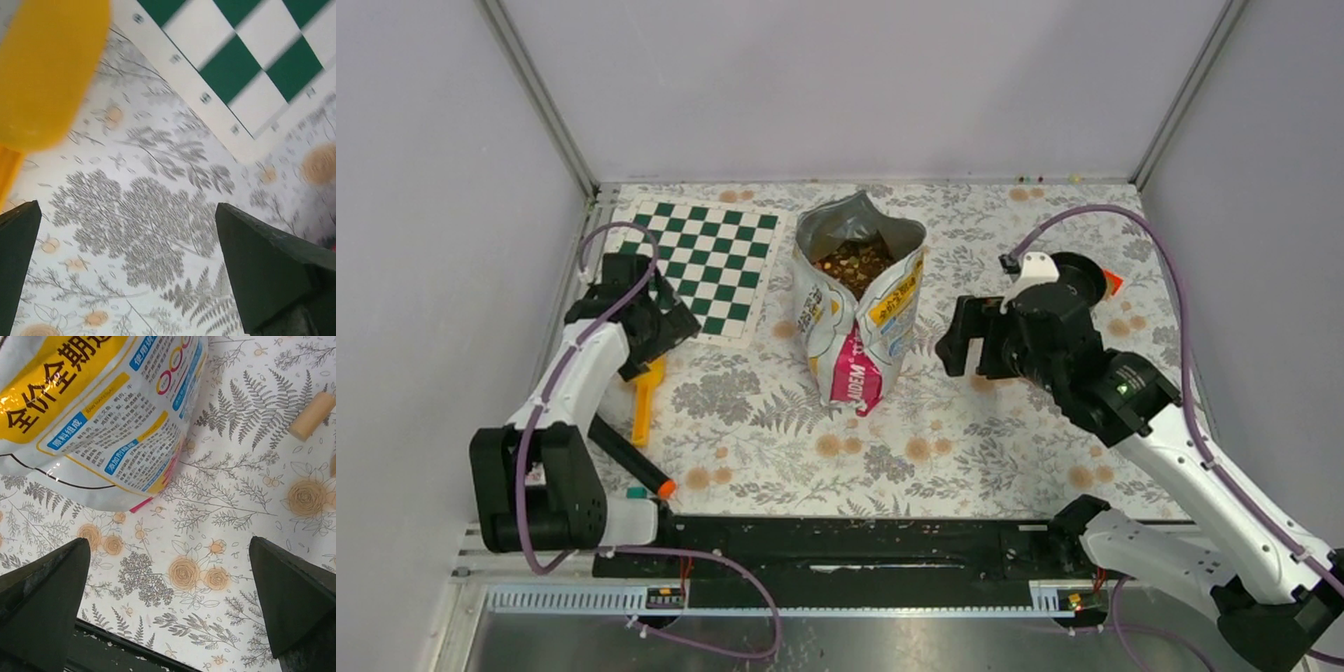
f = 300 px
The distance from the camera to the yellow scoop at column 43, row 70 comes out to 6.2 in.
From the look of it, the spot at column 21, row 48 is 6.1 in from the camera.
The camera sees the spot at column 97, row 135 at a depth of 8.4 in.
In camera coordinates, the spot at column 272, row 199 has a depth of 11.2 in.
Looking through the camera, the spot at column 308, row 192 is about 11.5 in away.
